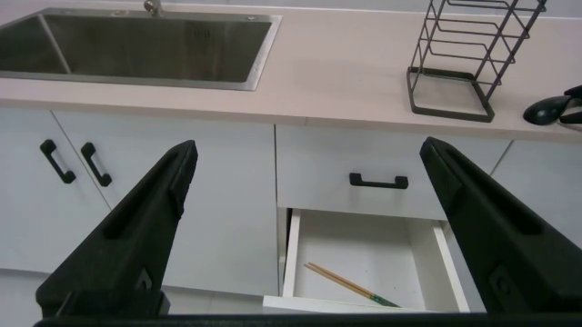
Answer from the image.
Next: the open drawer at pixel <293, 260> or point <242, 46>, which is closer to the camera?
the open drawer at pixel <293, 260>
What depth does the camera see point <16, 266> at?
91.0cm
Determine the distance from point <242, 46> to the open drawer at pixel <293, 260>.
58.8cm
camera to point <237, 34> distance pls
80.4cm
